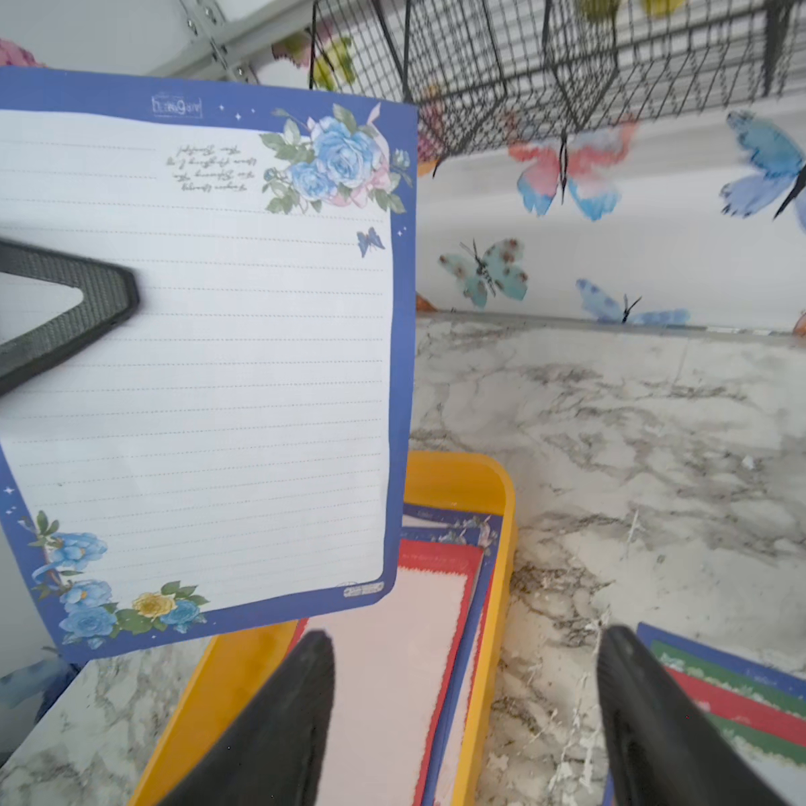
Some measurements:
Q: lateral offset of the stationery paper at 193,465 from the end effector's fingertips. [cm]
left by 10 cm
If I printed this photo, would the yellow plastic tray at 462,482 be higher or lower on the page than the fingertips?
higher
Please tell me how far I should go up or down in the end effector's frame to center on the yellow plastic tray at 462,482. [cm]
down by 17 cm
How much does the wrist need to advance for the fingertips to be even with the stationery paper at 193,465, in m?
approximately 0.07 m
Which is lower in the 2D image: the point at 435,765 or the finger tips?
the point at 435,765
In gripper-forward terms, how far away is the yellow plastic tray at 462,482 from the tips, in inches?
approximately 12 in
